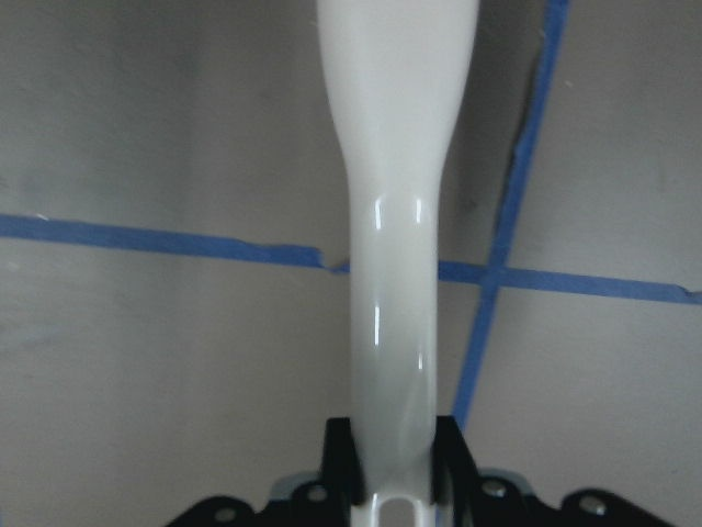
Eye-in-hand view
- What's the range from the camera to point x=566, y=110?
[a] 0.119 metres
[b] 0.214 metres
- b
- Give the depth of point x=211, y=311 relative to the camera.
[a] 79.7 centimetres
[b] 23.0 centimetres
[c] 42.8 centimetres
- b
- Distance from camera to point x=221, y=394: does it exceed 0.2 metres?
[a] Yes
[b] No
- a
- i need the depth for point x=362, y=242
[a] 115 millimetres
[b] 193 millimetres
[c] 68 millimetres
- a
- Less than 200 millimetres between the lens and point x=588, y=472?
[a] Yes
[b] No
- b
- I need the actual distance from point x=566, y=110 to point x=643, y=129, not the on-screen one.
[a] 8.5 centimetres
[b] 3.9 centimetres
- b
